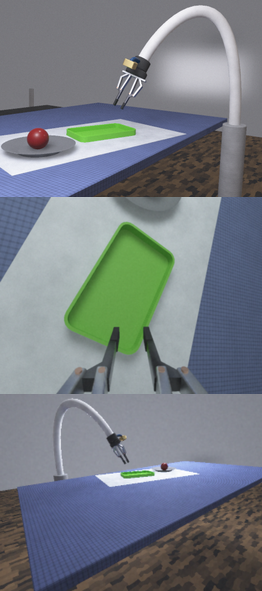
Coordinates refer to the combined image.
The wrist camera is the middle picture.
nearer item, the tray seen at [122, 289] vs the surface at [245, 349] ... tray seen at [122, 289]
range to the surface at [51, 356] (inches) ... 7.5
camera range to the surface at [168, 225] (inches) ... 11.6
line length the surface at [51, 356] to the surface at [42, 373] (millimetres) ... 24
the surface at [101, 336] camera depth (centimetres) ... 21.5
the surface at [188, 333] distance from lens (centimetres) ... 27.9
